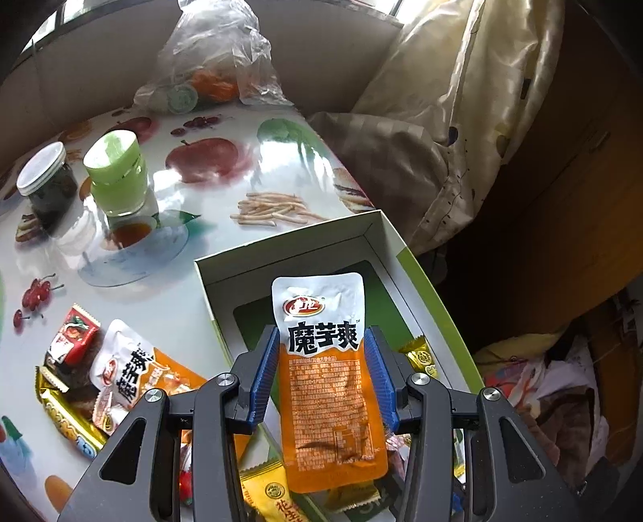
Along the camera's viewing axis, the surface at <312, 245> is 188 mm out.
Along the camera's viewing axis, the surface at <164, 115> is 251 mm out.
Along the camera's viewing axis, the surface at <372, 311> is 187 mm out.
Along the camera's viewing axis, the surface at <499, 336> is 681 mm out.
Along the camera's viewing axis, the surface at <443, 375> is 174 mm out.
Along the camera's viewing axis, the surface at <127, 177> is 146 mm out.
